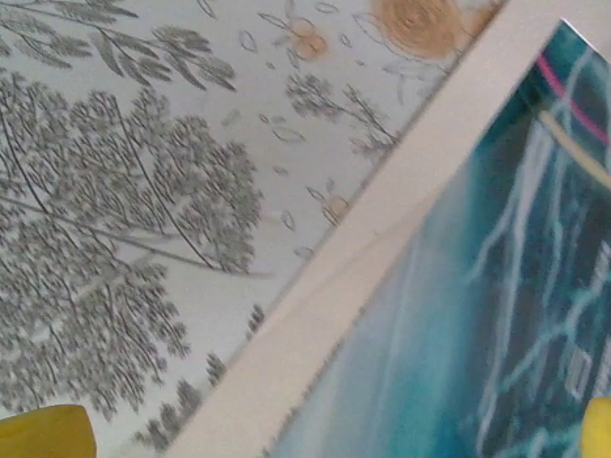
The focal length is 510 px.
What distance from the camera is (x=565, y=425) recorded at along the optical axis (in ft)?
0.616

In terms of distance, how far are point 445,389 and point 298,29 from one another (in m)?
0.145

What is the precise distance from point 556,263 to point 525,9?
118 millimetres

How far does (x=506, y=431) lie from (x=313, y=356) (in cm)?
7.8

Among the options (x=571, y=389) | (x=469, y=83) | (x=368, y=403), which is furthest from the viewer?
(x=469, y=83)

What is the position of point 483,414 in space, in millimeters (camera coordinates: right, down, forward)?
(65, 67, 180)

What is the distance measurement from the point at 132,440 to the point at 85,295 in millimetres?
46

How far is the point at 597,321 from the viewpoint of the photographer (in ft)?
0.660

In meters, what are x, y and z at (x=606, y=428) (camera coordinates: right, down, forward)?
(0.051, 0.034, 0.083)

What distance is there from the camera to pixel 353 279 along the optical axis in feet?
0.592

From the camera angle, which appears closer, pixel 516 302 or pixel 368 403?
pixel 368 403

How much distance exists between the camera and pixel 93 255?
0.529 ft

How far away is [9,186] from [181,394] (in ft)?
0.272

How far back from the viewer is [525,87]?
0.721ft

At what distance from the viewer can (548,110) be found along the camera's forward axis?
0.722ft

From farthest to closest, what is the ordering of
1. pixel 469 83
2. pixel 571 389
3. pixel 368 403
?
pixel 469 83 → pixel 571 389 → pixel 368 403

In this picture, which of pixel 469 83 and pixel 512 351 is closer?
pixel 512 351

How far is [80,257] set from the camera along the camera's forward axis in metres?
0.160

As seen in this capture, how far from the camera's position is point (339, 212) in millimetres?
185

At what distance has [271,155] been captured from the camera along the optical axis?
0.600 ft

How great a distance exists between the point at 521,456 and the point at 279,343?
9.9 centimetres

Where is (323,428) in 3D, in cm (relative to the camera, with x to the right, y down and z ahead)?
(0.6, 6.6, 16.6)

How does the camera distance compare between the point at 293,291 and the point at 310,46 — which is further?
the point at 310,46
